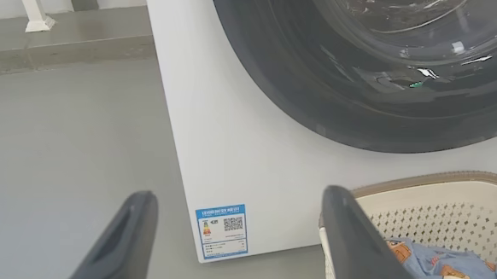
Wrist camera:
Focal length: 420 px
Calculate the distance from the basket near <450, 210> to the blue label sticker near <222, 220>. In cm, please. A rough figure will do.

31

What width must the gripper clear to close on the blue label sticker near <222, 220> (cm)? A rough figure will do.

6

